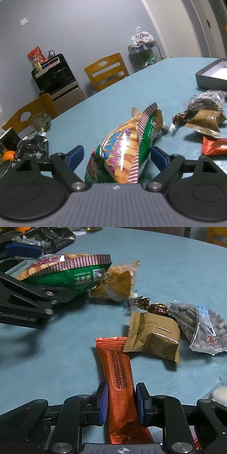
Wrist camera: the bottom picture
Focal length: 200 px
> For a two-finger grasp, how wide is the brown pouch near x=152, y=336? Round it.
~2 in
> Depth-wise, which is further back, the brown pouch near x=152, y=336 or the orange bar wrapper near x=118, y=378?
the brown pouch
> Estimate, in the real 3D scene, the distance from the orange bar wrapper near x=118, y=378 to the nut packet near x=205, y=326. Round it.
~5 in
